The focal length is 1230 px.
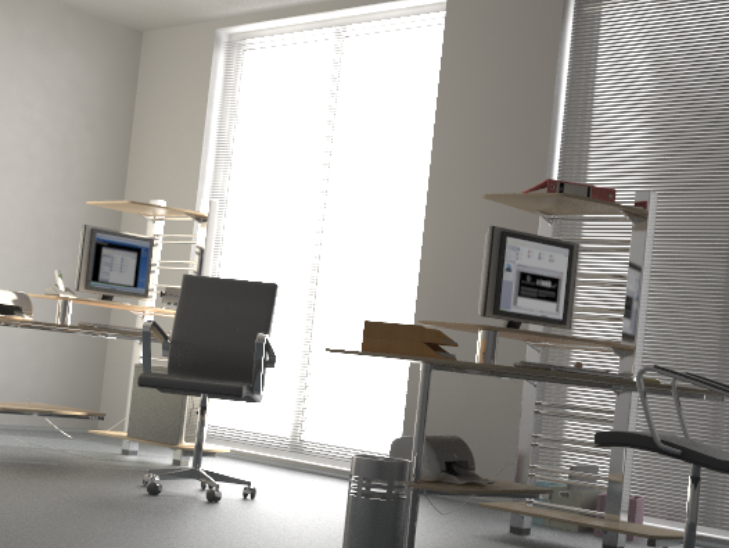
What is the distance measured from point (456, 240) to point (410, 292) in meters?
0.55

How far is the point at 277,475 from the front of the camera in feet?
23.5

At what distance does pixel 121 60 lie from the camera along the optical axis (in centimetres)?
900

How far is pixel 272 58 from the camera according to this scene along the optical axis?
27.2ft

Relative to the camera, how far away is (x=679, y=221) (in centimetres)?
629

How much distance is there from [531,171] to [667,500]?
1900 millimetres

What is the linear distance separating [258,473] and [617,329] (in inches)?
87.3

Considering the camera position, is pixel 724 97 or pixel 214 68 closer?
pixel 724 97

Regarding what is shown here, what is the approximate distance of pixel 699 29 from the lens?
6354 mm

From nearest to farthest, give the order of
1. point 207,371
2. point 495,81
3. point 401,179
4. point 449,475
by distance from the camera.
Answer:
point 449,475 < point 207,371 < point 495,81 < point 401,179

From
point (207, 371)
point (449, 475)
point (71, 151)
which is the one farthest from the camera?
point (71, 151)

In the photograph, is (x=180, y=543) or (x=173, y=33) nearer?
(x=180, y=543)

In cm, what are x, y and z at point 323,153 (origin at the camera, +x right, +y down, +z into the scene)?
(-27, -78, 795)

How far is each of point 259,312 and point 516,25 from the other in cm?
231

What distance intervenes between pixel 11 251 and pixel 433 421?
3.24m

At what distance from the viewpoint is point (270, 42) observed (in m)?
8.37

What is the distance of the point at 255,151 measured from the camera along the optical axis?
8480 mm

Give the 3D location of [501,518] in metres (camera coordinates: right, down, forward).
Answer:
(0.68, 1.22, 6.17)

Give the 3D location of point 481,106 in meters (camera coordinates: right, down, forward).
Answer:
(0.66, -0.96, 7.08)

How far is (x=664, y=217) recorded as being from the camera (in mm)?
6340

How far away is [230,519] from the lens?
4.98 metres

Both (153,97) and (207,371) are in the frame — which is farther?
(153,97)

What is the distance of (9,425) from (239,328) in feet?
10.0
